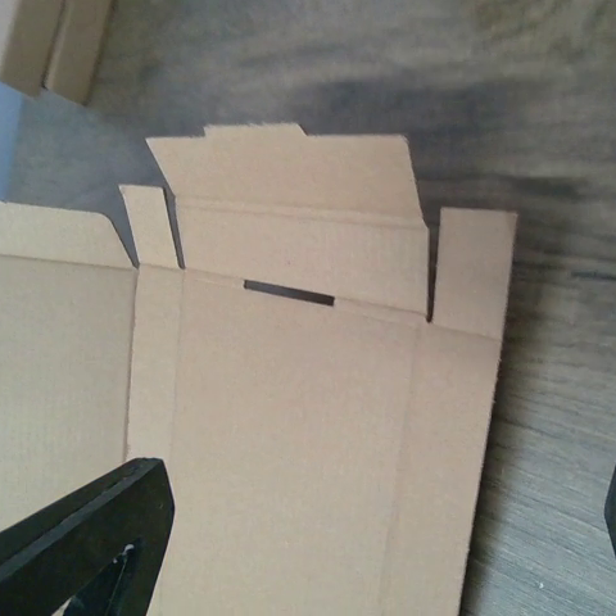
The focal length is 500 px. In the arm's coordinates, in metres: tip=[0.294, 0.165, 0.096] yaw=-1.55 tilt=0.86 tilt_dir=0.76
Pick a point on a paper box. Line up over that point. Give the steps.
Paper box: pixel (316, 429)
Going straight down, the gripper lands at: (556, 447)
Error right in the picture: about -0.100 m
Error up in the picture: about 0.001 m
Picture right, in the arm's axes = (cos(yaw), sin(yaw)) = (cos(-1.55), sin(-1.55)) = (0.021, -1.000)
Picture up, in the arm's axes = (-sin(yaw), cos(yaw)) = (1.000, 0.021)
Move = error right * picture right + error up * picture up = -0.100 * (0.021, -1.000) + 0.001 * (1.000, 0.021) = (-0.001, 0.100) m
Target = tip + move = (0.294, 0.165) + (-0.001, 0.100) = (0.293, 0.265) m
Length of the move = sqrt((-0.001)^2 + 0.100^2) = 0.100 m
Lined up to begin with (within 0.02 m)? 0.100 >= 0.02, so no
